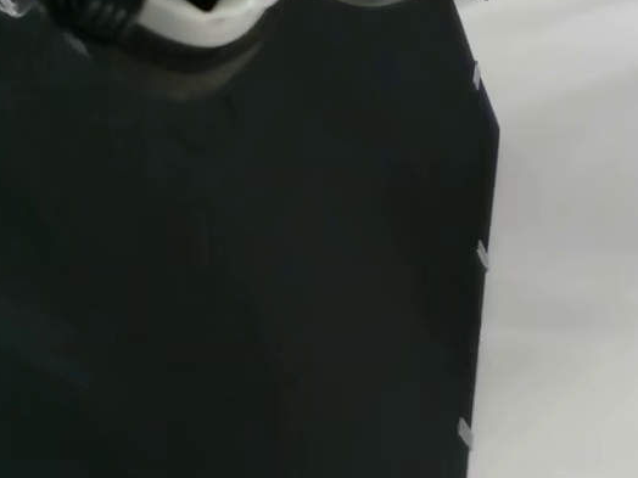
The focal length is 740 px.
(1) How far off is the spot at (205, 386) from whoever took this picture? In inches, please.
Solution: 17.3 in
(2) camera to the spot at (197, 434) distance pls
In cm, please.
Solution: 42.8 cm
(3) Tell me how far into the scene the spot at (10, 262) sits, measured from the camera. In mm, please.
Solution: 331 mm
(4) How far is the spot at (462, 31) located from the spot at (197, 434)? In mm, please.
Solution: 756 mm
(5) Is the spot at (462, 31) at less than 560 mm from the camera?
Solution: no
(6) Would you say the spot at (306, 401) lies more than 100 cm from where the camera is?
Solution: no
